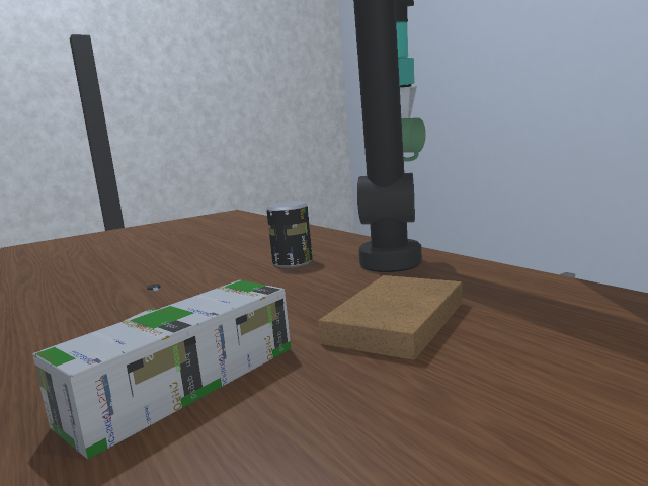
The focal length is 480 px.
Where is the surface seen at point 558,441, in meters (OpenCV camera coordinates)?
(0.165, 0.140, 0.340)

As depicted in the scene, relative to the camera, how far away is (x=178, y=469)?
34.7 cm

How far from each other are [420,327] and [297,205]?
0.419 meters

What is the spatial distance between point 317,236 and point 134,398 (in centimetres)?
75.3

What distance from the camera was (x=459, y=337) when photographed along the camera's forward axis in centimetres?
52.1

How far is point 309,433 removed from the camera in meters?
0.375

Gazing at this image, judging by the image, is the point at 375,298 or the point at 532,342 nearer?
the point at 532,342

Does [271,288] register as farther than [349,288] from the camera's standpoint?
No

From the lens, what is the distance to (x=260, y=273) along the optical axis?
0.843 meters

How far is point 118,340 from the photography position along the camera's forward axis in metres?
0.409

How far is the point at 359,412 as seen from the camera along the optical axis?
0.397 meters

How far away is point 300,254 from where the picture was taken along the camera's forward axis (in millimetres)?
861

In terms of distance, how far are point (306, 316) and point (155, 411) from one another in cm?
25.1

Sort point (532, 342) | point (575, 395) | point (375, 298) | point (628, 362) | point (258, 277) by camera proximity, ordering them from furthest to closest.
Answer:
point (258, 277), point (375, 298), point (532, 342), point (628, 362), point (575, 395)

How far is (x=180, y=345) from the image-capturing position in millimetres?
421

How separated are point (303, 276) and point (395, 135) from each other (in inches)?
10.68

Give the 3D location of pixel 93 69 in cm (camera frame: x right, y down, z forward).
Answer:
(-90.3, -68.1, 189.7)
